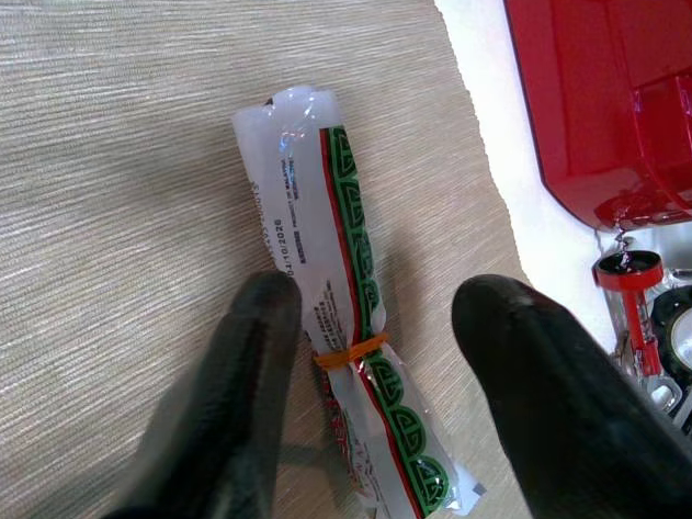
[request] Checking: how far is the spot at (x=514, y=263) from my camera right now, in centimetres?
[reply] That's 21.6 centimetres.
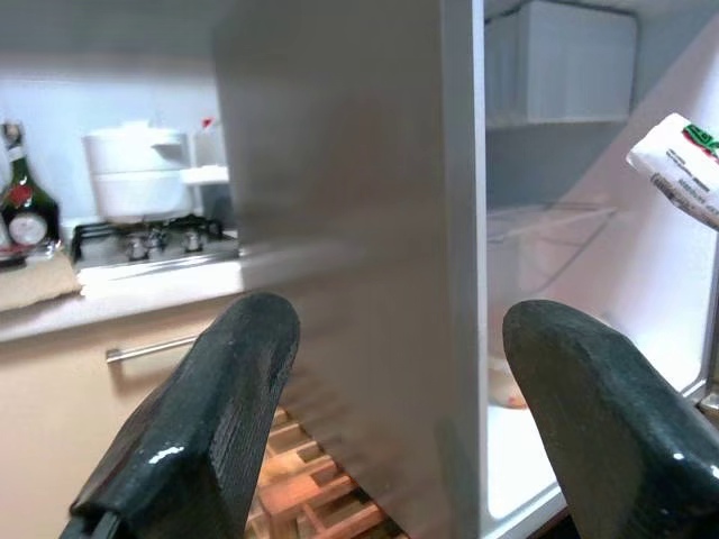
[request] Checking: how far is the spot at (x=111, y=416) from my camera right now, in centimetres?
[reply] That's 60.0 centimetres.
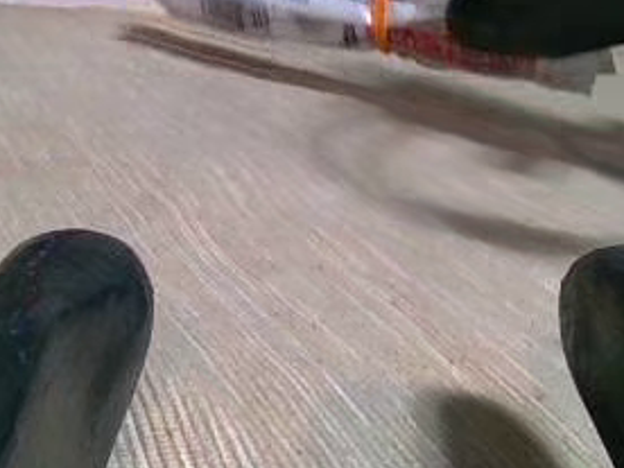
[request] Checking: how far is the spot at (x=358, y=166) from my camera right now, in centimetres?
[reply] That's 22.1 centimetres.
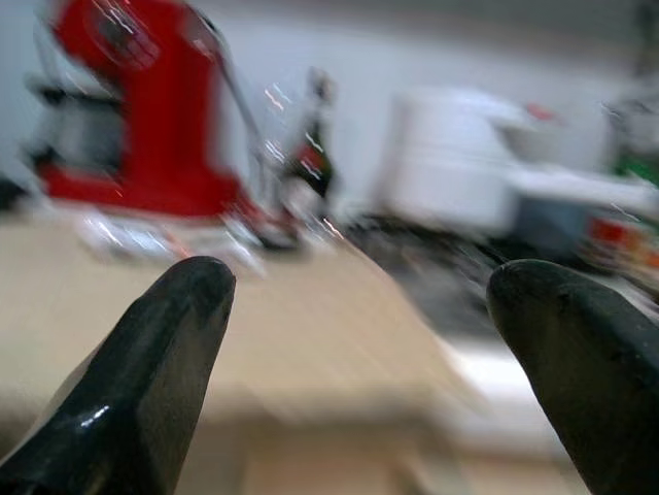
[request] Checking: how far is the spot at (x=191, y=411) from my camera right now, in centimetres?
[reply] That's 7.5 centimetres.
